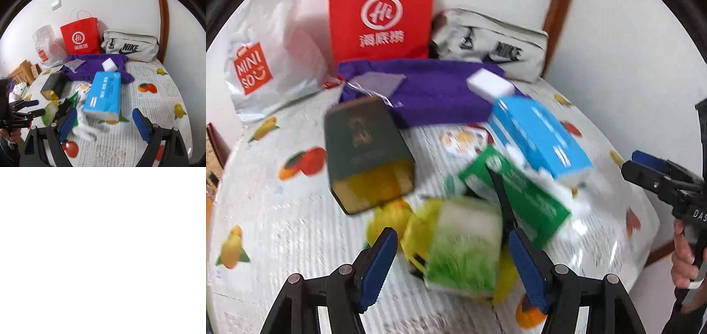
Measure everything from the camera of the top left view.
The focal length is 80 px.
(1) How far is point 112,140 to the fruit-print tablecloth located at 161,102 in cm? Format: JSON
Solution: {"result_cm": 20.4}
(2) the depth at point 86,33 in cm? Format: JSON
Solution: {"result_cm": 38.2}
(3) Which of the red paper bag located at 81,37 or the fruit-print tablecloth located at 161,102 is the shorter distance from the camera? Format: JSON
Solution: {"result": "fruit-print tablecloth"}
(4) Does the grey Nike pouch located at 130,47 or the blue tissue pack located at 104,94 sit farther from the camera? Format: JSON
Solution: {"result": "grey Nike pouch"}
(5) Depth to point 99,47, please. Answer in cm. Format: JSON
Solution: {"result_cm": 47.4}
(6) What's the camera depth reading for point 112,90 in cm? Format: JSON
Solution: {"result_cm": 21.2}
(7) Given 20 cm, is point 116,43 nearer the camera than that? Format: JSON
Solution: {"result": false}
